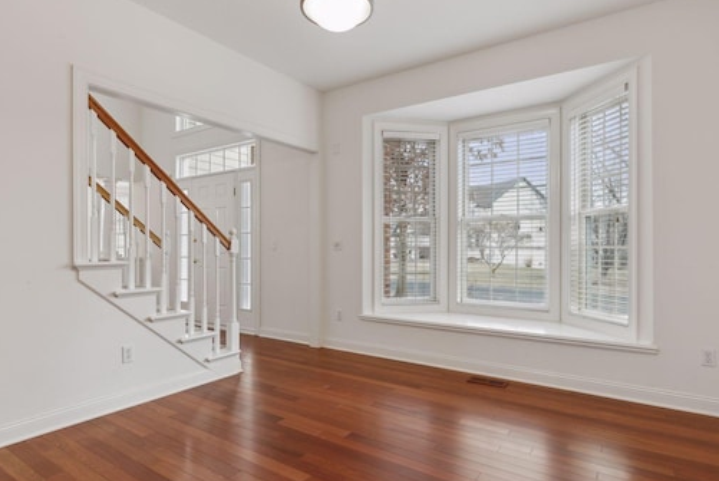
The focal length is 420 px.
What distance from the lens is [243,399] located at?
3.03 meters

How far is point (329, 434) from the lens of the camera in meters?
2.46

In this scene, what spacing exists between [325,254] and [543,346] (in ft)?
7.84

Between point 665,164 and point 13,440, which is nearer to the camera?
point 13,440

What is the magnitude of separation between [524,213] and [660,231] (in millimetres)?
1288

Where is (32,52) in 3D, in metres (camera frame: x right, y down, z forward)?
(-1.94, -1.11, 2.48)

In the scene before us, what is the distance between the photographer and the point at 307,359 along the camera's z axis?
4.14 m

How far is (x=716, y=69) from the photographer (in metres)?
2.83

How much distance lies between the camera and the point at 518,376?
11.5ft

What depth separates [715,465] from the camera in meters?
2.13

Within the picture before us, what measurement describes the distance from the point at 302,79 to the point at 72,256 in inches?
109

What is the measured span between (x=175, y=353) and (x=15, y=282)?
1.20 metres

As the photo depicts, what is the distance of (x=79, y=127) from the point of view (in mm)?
2645

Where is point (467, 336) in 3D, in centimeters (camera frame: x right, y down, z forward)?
(98, 88, 379)

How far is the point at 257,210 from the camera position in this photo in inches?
211

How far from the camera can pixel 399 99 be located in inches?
166

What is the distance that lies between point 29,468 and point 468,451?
2.27 meters

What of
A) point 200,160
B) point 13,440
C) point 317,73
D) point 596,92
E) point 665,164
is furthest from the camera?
point 200,160

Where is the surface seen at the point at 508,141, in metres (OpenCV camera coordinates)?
(1.50, -0.99, 4.26)

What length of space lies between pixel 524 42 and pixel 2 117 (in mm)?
3707

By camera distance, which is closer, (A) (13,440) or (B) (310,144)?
(A) (13,440)

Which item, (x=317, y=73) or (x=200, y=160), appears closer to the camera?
(x=317, y=73)

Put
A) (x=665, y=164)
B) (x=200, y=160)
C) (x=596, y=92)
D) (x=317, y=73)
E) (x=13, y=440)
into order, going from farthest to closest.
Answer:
1. (x=200, y=160)
2. (x=317, y=73)
3. (x=596, y=92)
4. (x=665, y=164)
5. (x=13, y=440)
